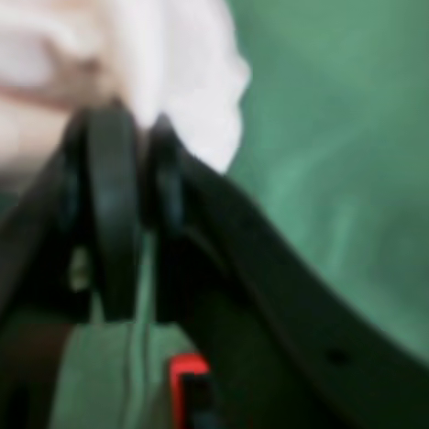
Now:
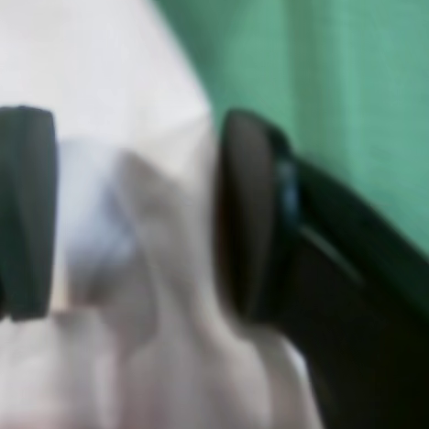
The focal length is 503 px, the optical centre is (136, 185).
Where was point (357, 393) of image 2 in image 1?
on the gripper
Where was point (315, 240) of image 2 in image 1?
on the gripper
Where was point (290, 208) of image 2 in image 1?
on the gripper
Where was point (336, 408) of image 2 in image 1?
on the gripper
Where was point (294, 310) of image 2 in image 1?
on the gripper
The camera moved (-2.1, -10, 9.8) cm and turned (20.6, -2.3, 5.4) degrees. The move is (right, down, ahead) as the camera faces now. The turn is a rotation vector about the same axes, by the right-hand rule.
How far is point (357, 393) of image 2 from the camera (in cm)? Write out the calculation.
In image 1: it moves with the camera, so can't triangulate
Depth by eye ≈ 7.3 cm
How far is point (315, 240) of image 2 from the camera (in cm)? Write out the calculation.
In image 1: it moves with the camera, so can't triangulate
Depth by eye ≈ 8.0 cm
